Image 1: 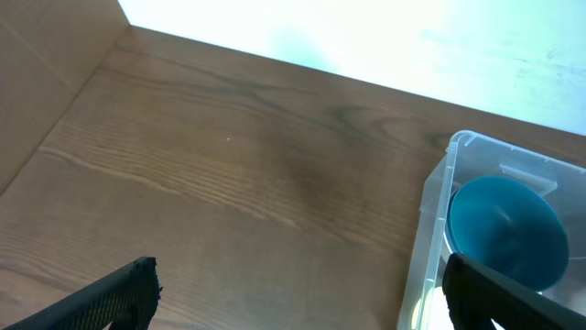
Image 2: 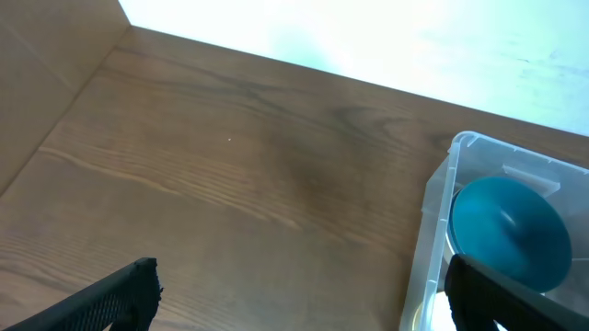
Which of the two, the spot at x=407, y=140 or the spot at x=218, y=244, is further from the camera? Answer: the spot at x=407, y=140
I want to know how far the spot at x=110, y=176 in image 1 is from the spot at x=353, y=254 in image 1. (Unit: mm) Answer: 451 mm
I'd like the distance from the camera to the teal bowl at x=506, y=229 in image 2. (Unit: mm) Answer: 482 mm
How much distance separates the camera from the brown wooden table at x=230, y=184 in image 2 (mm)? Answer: 537 mm
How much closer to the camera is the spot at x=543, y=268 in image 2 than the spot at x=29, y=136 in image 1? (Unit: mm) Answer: 108 mm
